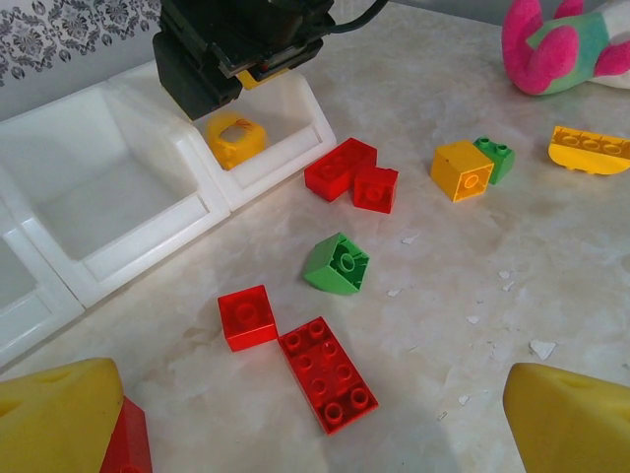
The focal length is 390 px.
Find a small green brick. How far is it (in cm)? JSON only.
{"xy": [499, 153], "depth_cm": 32.3}
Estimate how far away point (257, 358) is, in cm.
24.9
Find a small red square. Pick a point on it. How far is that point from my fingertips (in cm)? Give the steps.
Where the fingertips would meet: at (311, 381), depth ≈ 9.4 cm
Small red square: at (248, 320), depth ≈ 24.5 cm
Forward = object depth − fingertip depth = 24.5 − 9.4 = 15.1 cm
Right of the fingertips ≈ -3.9 cm
Down from the fingertips ≈ 1.7 cm
Total distance = √(forward² + right² + down²) = √(15.1² + (-3.9)² + 1.7²) = 15.7 cm
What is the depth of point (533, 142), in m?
0.38
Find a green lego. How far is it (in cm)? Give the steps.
Location: (338, 263)
Opposite edges: (328, 292), (345, 236)
Span in the image = √((345 − 328)² + (292 − 236)²) = 59 px
Real span ≈ 4.1 cm
Distance from the camera = focal length × real span ÷ span in the image = 390 × 4.1 ÷ 59 = 27.1 cm
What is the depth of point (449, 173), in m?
0.32
